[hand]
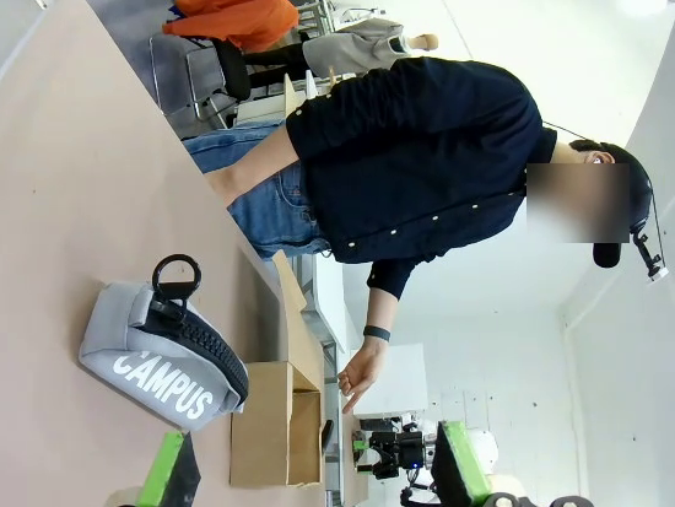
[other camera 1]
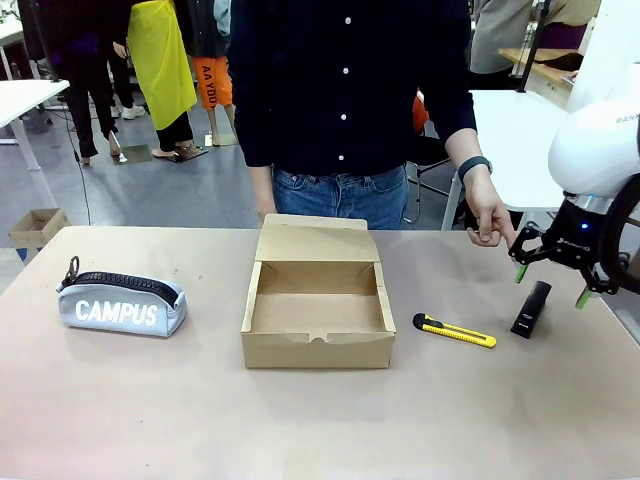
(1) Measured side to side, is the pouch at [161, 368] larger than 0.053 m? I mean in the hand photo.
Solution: Yes.
